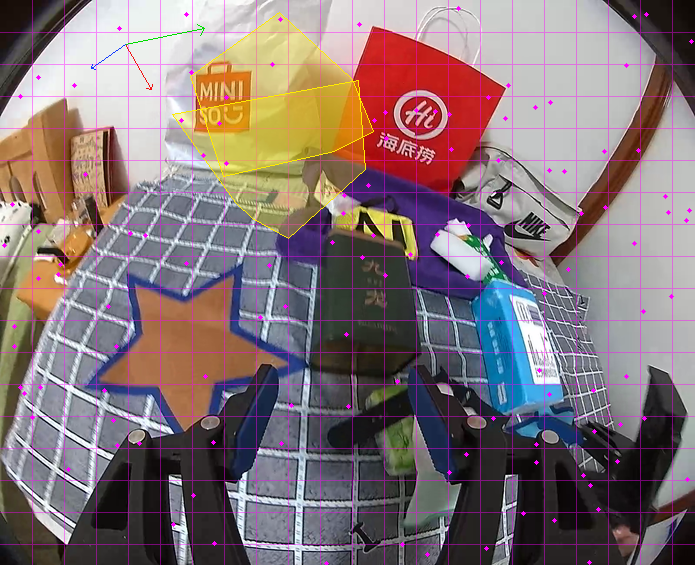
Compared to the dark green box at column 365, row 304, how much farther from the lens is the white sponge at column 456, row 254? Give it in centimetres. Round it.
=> 13
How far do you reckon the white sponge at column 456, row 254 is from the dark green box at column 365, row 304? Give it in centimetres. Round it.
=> 19
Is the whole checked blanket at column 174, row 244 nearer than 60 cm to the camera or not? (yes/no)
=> yes
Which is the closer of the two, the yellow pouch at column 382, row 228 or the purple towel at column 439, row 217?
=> yellow pouch
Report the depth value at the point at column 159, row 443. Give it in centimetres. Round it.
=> 6
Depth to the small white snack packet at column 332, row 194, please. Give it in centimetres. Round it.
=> 34
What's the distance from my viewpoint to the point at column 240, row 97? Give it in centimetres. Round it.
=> 24
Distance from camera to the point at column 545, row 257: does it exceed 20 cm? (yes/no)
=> yes
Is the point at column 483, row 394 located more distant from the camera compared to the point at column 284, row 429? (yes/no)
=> yes
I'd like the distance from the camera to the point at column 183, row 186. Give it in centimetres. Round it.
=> 30
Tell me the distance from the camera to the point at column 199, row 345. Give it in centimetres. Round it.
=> 20
